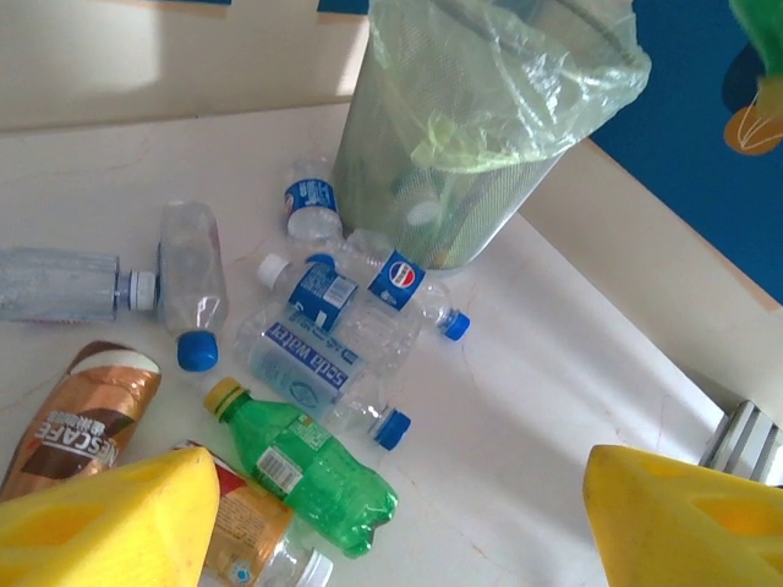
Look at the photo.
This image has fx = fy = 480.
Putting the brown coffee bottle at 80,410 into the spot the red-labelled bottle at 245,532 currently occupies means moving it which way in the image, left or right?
Right
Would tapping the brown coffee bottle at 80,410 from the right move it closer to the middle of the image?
No
